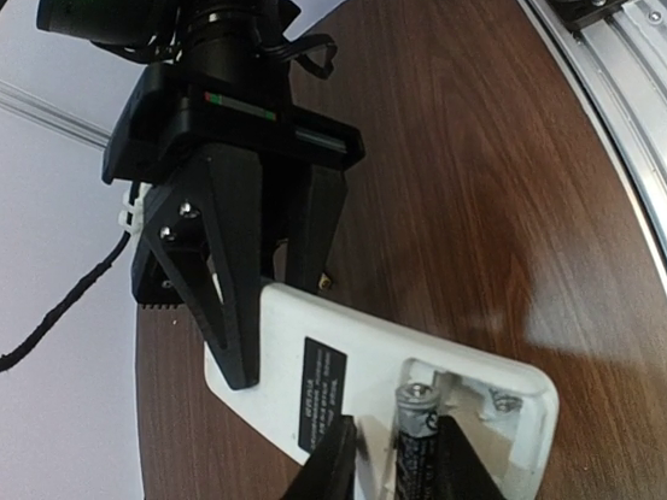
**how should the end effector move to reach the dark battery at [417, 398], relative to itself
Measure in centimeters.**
right by 0.5 cm; up by 1.9 cm; back by 0.4 cm

